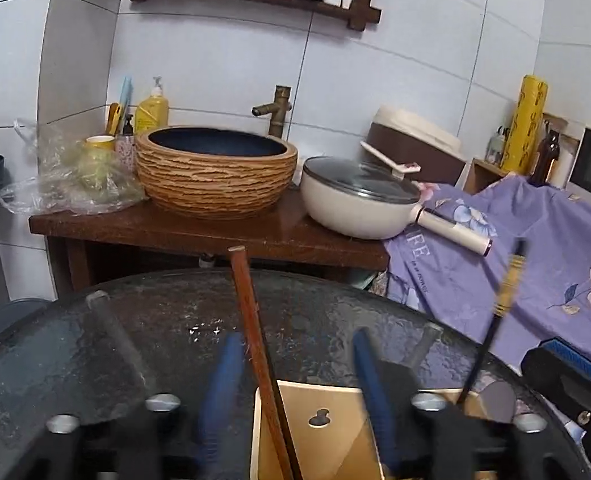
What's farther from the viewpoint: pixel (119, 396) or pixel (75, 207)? pixel (75, 207)
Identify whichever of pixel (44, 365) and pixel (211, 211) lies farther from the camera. pixel (211, 211)
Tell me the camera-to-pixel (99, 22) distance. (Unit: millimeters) 697 millimetres
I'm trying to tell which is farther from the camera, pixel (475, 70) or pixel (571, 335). pixel (475, 70)
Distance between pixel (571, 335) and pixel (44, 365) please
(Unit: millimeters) 913 millimetres
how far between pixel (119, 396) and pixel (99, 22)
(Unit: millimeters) 920 millimetres
